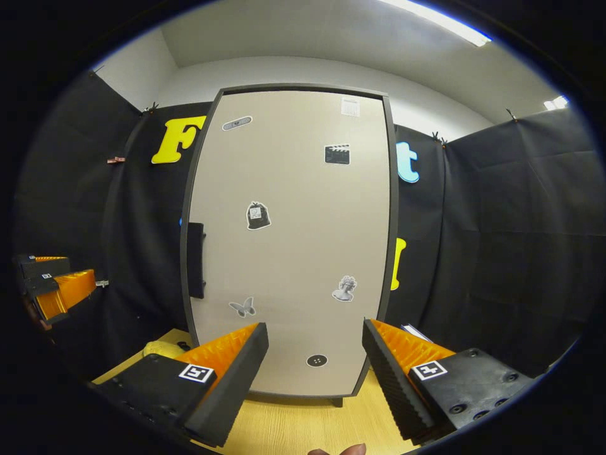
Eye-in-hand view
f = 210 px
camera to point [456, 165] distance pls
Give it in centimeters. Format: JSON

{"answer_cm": 83.0}

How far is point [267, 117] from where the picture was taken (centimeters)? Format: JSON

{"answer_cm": 31.2}

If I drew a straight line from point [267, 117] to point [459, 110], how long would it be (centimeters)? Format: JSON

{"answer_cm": 172.5}

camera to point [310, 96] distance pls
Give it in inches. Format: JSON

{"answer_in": 12.1}

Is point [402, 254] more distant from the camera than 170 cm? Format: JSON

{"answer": false}

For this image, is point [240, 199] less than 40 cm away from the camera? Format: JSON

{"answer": true}

